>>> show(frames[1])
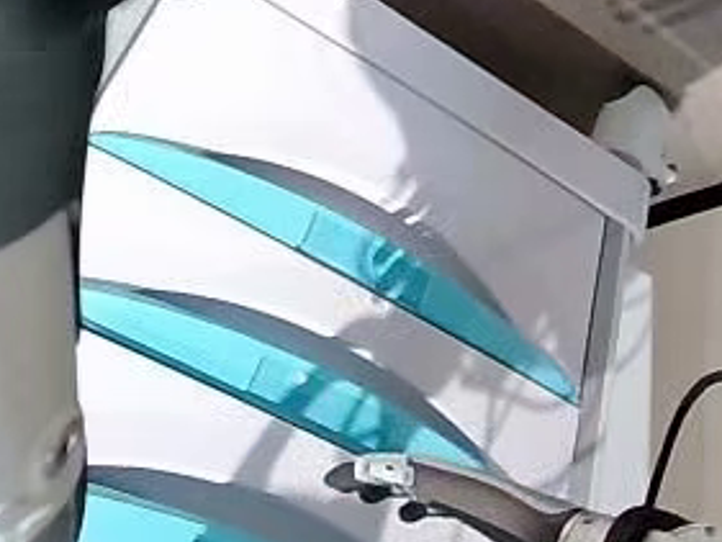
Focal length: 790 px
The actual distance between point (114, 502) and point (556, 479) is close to 0.36 meters.
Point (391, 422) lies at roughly 0.62 meters from the camera.
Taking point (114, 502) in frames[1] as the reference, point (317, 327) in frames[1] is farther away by 0.09 meters.
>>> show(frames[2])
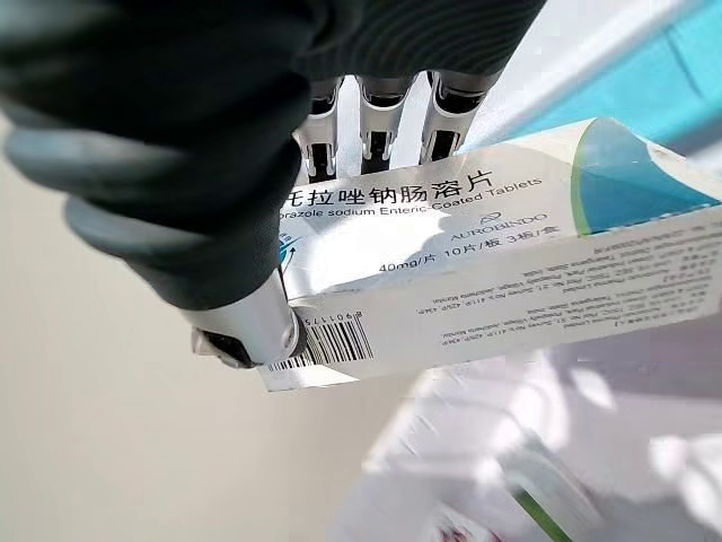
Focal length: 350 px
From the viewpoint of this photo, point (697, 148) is 0.17 meters away.
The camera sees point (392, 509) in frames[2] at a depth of 0.35 meters.
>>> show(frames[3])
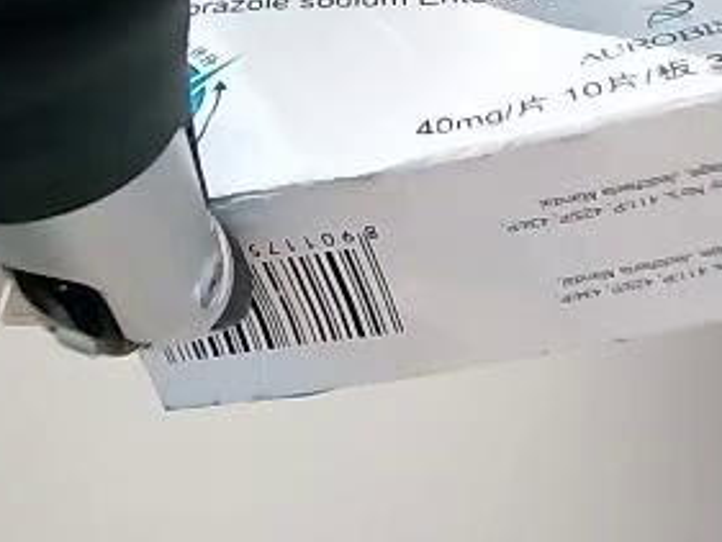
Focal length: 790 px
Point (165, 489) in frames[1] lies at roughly 0.54 meters from the camera.
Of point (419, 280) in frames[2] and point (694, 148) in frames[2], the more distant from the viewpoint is point (694, 148) in frames[2].
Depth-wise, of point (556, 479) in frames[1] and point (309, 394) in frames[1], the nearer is point (309, 394) in frames[1].
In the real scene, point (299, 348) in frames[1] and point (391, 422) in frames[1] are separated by 0.09 meters, point to point.
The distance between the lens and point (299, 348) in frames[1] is 0.60 meters.
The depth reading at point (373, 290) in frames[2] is 0.08 meters.
